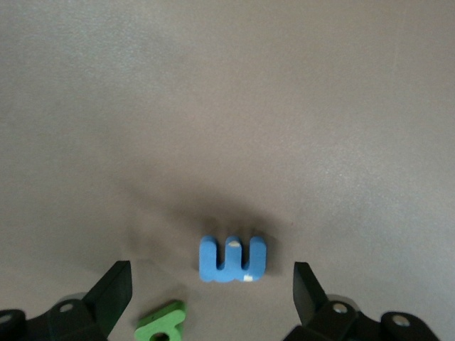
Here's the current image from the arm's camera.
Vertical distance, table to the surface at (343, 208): 0 mm.
